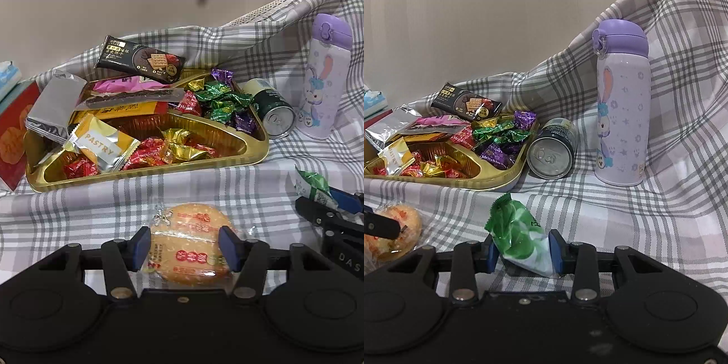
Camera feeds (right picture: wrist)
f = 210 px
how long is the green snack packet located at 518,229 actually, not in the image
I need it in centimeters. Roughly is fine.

6 cm

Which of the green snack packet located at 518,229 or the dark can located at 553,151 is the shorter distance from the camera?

the green snack packet

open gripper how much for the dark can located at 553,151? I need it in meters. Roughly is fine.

0.05 m

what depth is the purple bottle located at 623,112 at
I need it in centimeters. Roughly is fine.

20 cm

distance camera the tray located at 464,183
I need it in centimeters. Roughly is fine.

21 cm

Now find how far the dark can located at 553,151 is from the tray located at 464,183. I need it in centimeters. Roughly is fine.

11 cm

